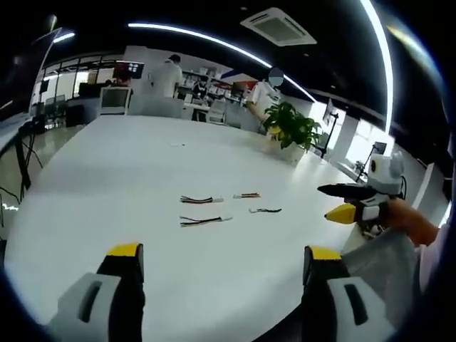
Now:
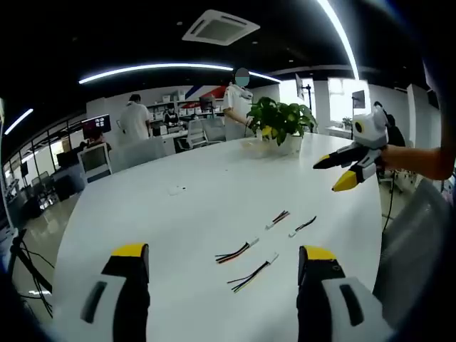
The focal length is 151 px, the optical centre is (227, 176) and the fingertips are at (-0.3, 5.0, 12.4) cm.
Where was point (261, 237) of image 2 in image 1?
[225, 199]
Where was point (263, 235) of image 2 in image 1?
[228, 199]
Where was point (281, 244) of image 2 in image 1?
[238, 212]
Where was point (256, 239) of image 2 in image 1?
[220, 198]
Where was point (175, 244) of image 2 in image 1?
[155, 178]
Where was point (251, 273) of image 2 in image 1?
[201, 220]
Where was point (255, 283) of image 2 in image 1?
[202, 228]
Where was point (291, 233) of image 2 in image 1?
[252, 209]
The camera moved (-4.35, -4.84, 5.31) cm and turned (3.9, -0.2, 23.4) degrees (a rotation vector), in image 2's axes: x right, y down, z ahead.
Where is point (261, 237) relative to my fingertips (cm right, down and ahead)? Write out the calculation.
In image 1: (225, 199)
Lens distortion: too large to triangulate
Estimated depth ~ 27.7 cm
Right of the camera ~ 6.7 cm
Down from the camera ~ 12.0 cm
Offset = (right, down, depth) - fingertips = (6.7, 12.0, 27.7) - (-0.3, 5.0, 12.4) = (7.0, 7.0, 15.3) cm
Would the fingertips close on that exact spot? no
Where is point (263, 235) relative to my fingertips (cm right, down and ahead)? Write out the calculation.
In image 1: (228, 199)
Lens distortion: too large to triangulate
Estimated depth ~ 28.0 cm
Right of the camera ~ 7.3 cm
Down from the camera ~ 11.8 cm
Offset = (right, down, depth) - fingertips = (7.3, 11.8, 28.0) - (-0.3, 5.0, 12.4) = (7.6, 6.8, 15.6) cm
Would the fingertips close on that exact spot? no
